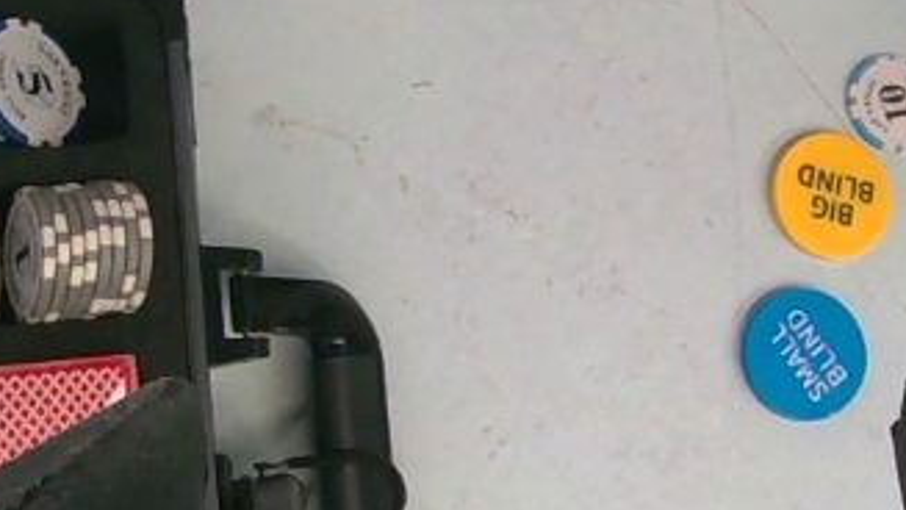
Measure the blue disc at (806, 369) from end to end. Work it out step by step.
Real span ≈ 4.9 cm
Edge pixels: (806, 289), (806, 419)
Span in pixels = 419 - 289 = 130 px
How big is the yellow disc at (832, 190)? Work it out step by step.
Real span ≈ 4.9 cm
Edge pixels: (832, 134), (832, 259)
Span in pixels = 259 - 134 = 125 px
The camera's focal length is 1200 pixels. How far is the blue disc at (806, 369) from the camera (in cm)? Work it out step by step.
Depth = focal length × real span / span in pixels = 1200 × 4.9 / 130 = 45.2 cm
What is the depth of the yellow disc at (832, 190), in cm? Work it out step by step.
Depth = focal length × real span / span in pixels = 1200 × 4.9 / 125 = 47.0 cm
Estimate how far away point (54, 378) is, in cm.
33.1
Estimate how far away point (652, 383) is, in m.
0.439
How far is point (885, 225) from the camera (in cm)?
46.8
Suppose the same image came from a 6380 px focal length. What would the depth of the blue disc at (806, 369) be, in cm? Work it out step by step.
Depth = focal length × real span / span in pixels = 6380 × 4.9 / 130 = 240.5 cm
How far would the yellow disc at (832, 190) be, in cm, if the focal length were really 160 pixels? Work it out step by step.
Depth = focal length × real span / span in pixels = 160 × 4.9 / 125 = 6.3 cm
